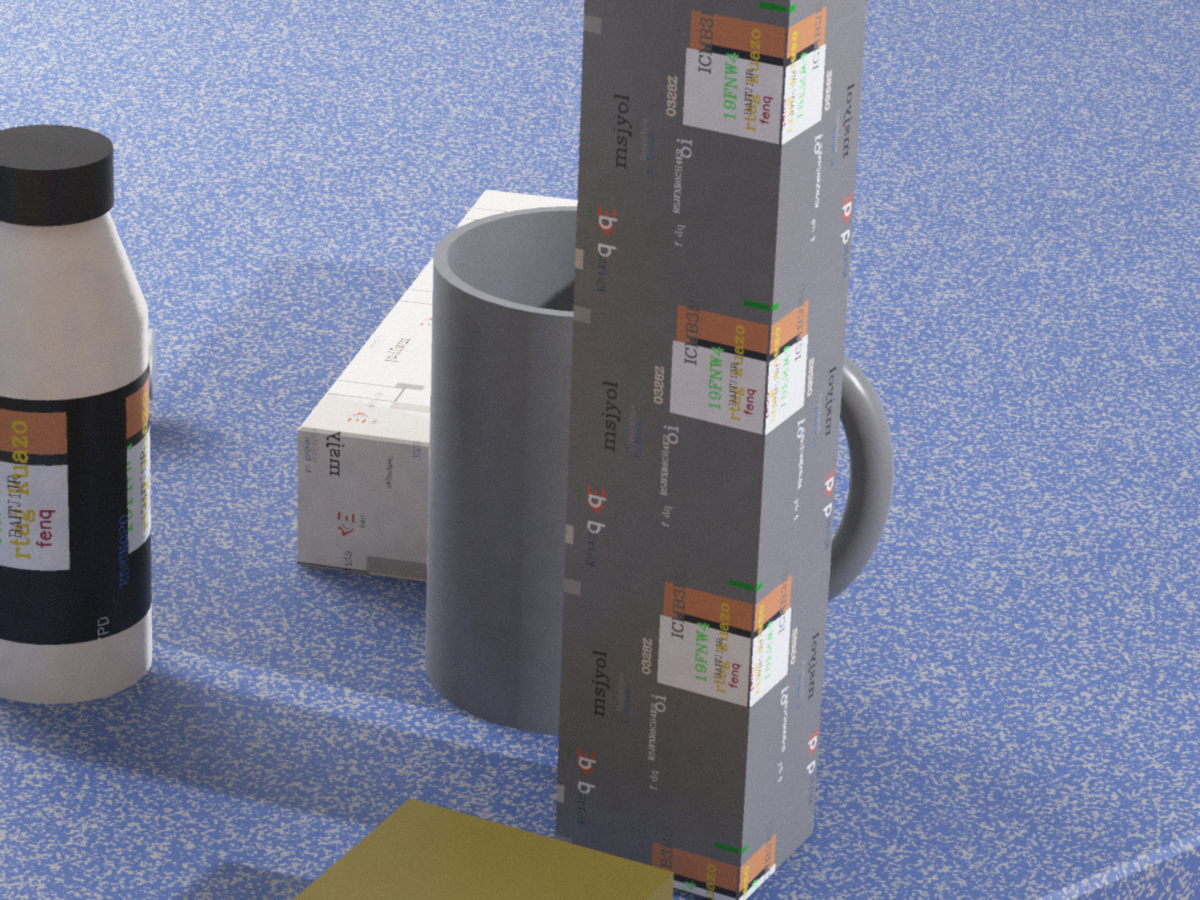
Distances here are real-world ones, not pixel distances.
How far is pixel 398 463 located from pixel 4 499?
111 millimetres

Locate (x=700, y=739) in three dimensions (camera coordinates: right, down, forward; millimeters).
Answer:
(21, 60, 796)

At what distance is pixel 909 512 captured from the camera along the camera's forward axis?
99.3 centimetres

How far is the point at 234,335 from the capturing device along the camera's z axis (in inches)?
42.76

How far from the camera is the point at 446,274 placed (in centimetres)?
85.4

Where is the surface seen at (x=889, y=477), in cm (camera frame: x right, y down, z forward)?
(6.5, 0.6, 87.0)

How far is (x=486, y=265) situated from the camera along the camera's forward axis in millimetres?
889

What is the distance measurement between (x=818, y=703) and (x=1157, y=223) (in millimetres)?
414

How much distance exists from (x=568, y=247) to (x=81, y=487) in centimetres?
12.7

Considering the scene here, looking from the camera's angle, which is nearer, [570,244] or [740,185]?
[740,185]

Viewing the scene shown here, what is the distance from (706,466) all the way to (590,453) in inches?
1.04

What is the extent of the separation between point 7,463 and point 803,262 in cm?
20.0

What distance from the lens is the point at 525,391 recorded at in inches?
33.21

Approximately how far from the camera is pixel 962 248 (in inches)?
46.06

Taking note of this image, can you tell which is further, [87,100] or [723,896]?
[87,100]

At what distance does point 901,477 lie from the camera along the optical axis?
39.87 inches

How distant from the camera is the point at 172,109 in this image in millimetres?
1262

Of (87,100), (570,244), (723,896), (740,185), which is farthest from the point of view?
(87,100)

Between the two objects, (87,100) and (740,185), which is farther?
(87,100)

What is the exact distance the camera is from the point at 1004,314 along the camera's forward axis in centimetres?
112.1

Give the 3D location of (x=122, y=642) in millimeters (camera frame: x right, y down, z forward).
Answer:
(-109, 44, 883)

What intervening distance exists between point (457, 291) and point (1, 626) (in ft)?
0.429

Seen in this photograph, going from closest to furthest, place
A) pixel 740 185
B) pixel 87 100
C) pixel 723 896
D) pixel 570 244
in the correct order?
pixel 740 185 < pixel 723 896 < pixel 570 244 < pixel 87 100
